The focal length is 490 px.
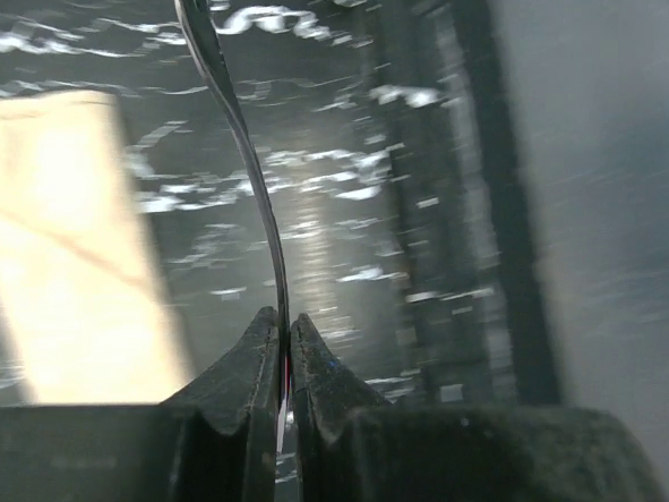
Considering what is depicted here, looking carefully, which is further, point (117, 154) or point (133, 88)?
point (133, 88)

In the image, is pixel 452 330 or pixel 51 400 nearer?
pixel 51 400

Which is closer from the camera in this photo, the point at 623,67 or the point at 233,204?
the point at 233,204

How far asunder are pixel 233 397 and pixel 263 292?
0.909 ft

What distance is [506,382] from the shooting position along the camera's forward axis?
0.394m

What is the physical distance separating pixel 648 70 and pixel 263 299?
42.9 cm

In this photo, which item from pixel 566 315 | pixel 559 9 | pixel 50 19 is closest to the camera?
pixel 50 19

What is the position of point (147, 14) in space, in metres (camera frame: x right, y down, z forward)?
(-0.146, -0.184, 0.372)

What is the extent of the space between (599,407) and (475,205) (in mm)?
192

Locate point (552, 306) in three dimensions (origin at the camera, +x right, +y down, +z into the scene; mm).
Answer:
(178, 46, 417)

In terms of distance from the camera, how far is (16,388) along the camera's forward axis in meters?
0.301

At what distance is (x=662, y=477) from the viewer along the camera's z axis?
1.367 feet

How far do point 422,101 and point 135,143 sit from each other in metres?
0.236

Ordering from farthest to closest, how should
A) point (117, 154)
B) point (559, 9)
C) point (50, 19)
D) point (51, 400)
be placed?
point (559, 9) > point (50, 19) > point (117, 154) > point (51, 400)

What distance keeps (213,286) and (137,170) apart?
101 millimetres

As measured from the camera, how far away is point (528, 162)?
1.431 ft

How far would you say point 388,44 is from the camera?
0.423m

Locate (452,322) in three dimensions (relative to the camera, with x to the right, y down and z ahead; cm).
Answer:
(9.1, 5.6, 39.2)

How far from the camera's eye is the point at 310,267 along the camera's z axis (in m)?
0.369

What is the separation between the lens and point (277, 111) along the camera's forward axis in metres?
0.385

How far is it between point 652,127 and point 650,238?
10.8 cm

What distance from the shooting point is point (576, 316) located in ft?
1.382

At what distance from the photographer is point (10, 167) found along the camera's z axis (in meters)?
0.294
